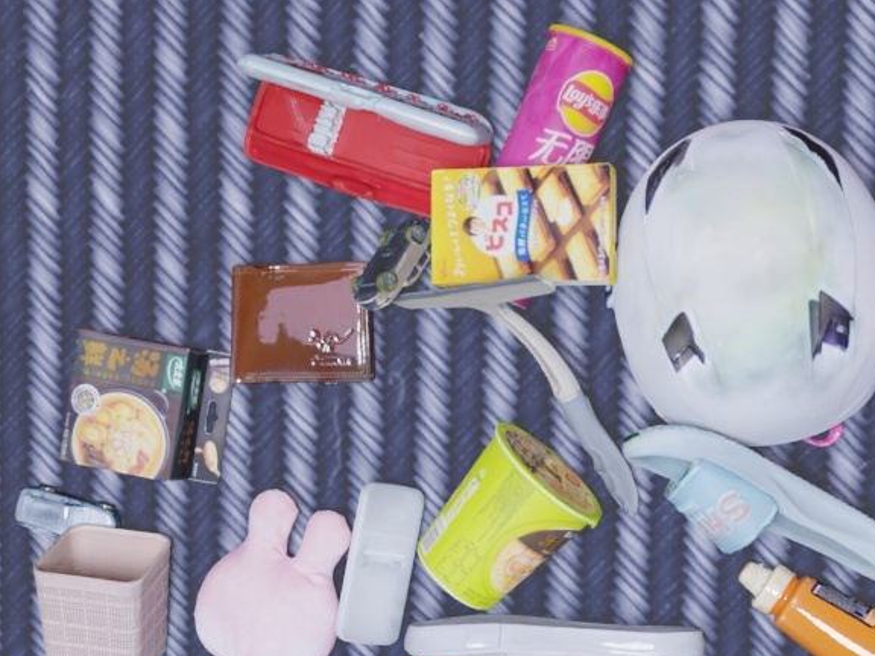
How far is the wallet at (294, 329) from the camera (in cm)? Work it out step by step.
Endpoints: (231, 323), (372, 323)
Physical size ≈ 11.7 cm
Size in the image = 372 - 231 = 141 px
Focal length ≈ 1390 px
Distance = focal length × physical size / size in the image = 1390 × 11.7 / 141 = 115.3 cm
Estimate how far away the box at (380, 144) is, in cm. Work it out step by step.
Endpoints: (238, 64), (493, 140)
Physical size ≈ 21.0 cm
Size in the image = √((493 - 238)² + (140 - 64)²) = 266 px
Distance = focal length × physical size / size in the image = 1390 × 21.0 / 266 = 109.7 cm
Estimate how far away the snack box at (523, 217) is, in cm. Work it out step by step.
Endpoints: (430, 225), (617, 223)
Physical size ≈ 14.1 cm
Size in the image = √((617 - 430)² + (225 - 223)²) = 187 px
Distance = focal length × physical size / size in the image = 1390 × 14.1 / 187 = 104.8 cm
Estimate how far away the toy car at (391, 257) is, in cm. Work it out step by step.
Endpoints: (425, 217), (367, 309)
Physical size ≈ 8.7 cm
Size in the image = √((425 - 367)² + (309 - 217)²) = 109 px
Distance = focal length × physical size / size in the image = 1390 × 8.7 / 109 = 110.9 cm
